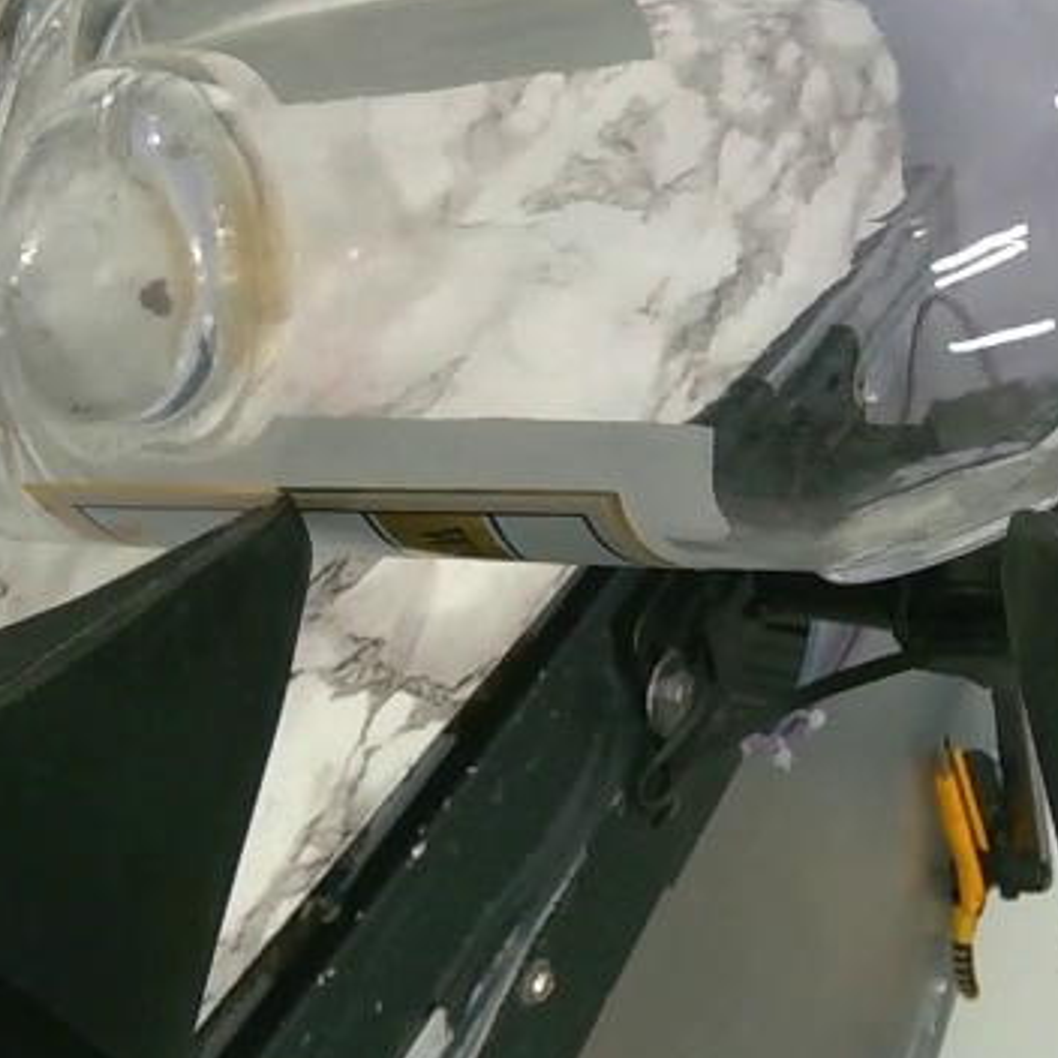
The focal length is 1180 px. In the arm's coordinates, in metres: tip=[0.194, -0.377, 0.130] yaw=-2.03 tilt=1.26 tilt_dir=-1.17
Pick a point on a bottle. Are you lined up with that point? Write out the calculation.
Bottle: at (716, 238)
Where the gripper would land if lowered straight down: (50, 478)
Gap right in the image ~ -0.017 m (as if seen from straight overhead; perspective puts the point's pixel right of the landing spot)
Gap up in the image ~ 0.035 m
Image right, in the arm's axes = (cos(yaw), sin(yaw)) = (cos(-2.03), sin(-2.03)) = (-0.443, -0.896)
Image up, in the arm's axes = (-sin(yaw), cos(yaw)) = (0.896, -0.443)
Move = gap right * image right + gap up * image up = -0.017 * (-0.443, -0.896) + 0.035 * (0.896, -0.443) = (0.039, 0.000) m
Target = tip + move = (0.194, -0.377) + (0.039, 0.000) = (0.233, -0.377) m
Length of the move = sqrt(0.039**2 + 0.000**2) = 0.039 m
Lined up (within 0.02 m)? 0.039 >= 0.02, so no
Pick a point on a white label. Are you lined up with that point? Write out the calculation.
White label: at (596, 494)
Where the gripper would land if lowered straight down: (50, 478)
Gap right in the image ~ -0.018 m (as if seen from straight overhead; perspective puts the point's pixel right of the landing spot)
Gap up in the image ~ 0.008 m
Image right, in the arm's axes = (cos(yaw), sin(yaw)) = (cos(-2.03), sin(-2.03)) = (-0.443, -0.896)
Image up, in the arm's axes = (-sin(yaw), cos(yaw)) = (0.896, -0.443)
Move = gap right * image right + gap up * image up = -0.018 * (-0.443, -0.896) + 0.008 * (0.896, -0.443) = (0.015, 0.013) m
Target = tip + move = (0.194, -0.377) + (0.015, 0.013) = (0.209, -0.364) m
Length of the move = sqrt(0.015**2 + 0.013**2) = 0.01985 m
Lined up (within 0.02 m)? 0.01985 < 0.02, so yes
